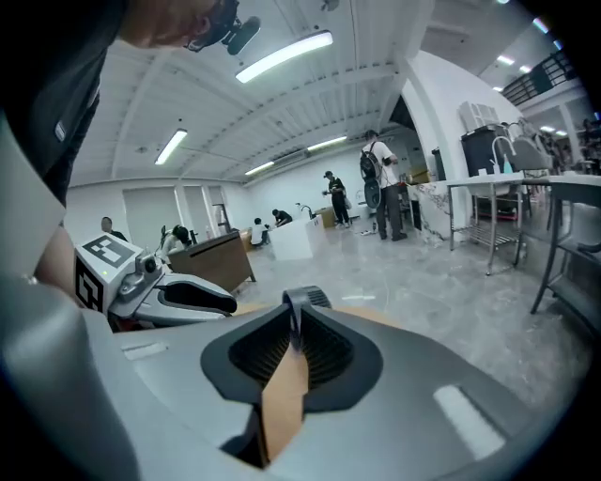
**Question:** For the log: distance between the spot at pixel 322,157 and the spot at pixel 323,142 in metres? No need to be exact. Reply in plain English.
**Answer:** Taking depth into account, the spot at pixel 322,157 and the spot at pixel 323,142 are 1.0m apart.

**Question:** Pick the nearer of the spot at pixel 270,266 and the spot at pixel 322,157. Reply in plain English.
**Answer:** Between the spot at pixel 270,266 and the spot at pixel 322,157, the one closer to the camera is the spot at pixel 270,266.

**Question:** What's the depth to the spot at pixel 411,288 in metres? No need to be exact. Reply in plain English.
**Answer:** The range from the camera to the spot at pixel 411,288 is 0.9m.

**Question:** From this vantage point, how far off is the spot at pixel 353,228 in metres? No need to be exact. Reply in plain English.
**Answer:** Along the camera's viewing axis, the spot at pixel 353,228 is 3.5m out.

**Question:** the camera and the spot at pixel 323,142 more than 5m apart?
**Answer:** No.

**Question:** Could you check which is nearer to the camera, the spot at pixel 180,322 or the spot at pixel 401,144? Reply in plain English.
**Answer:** Comparing the spot at pixel 180,322 with the spot at pixel 401,144, the nearer to the camera is the spot at pixel 180,322.

